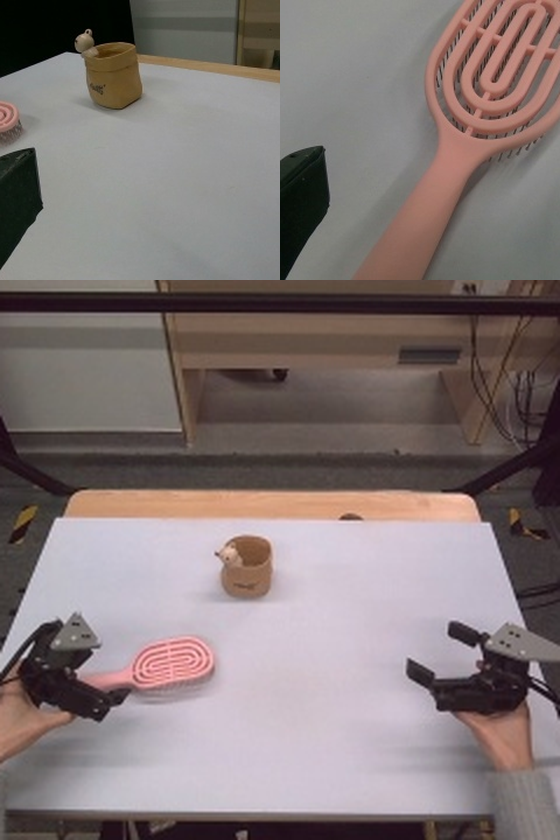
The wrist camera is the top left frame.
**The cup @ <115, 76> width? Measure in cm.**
7.6 cm

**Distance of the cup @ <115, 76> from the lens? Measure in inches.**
13.4 in

